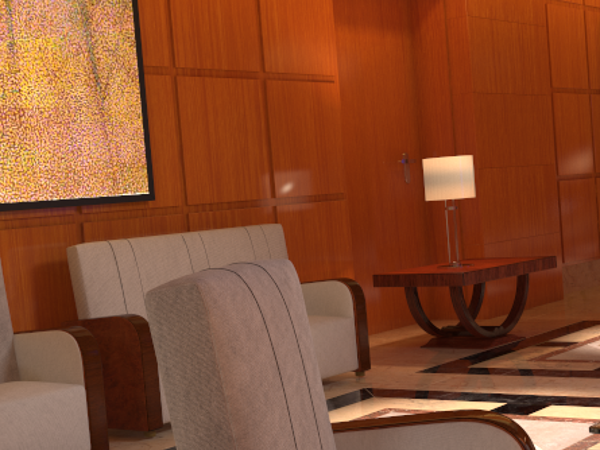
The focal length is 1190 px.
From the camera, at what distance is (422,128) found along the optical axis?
31.6 feet

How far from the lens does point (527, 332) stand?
8398 millimetres

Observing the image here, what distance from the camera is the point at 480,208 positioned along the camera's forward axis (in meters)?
9.35

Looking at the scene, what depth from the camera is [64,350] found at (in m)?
5.23

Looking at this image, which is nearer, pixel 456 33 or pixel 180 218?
pixel 180 218

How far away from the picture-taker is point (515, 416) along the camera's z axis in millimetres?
5434

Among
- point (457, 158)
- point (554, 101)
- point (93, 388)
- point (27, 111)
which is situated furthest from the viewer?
point (554, 101)

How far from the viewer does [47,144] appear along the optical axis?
243 inches

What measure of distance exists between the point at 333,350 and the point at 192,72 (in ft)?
6.10

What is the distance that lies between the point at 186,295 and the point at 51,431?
310 centimetres

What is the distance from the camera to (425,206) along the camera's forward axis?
31.7 ft

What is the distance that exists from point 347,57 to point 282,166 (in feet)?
5.18

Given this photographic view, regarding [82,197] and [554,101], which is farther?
[554,101]

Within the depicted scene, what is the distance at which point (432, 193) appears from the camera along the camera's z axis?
25.8 feet

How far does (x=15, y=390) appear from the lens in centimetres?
502

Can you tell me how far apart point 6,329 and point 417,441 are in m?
3.27

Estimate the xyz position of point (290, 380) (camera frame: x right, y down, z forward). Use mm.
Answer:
(-18, 303, 2322)

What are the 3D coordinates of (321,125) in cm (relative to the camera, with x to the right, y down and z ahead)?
(15, -66, 804)

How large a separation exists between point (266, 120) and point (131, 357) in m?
2.43

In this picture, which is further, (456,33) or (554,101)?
(554,101)

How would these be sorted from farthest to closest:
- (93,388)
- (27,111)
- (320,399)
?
(27,111) → (93,388) → (320,399)

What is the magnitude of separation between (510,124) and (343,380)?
3.65m

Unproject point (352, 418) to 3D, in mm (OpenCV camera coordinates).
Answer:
(255, 936, 5747)
